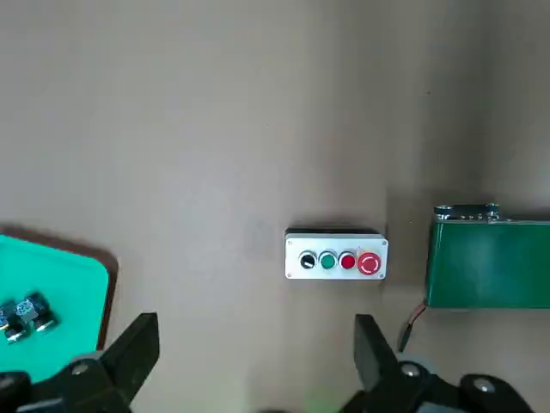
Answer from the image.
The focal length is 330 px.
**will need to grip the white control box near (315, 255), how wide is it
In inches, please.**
3.0 inches

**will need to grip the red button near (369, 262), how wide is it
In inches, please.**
1.5 inches

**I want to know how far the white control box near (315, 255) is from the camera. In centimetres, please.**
55.5 centimetres

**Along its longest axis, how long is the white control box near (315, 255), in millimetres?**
169 millimetres

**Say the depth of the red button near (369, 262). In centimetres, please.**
54.2 centimetres

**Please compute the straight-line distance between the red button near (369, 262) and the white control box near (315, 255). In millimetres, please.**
88 millimetres

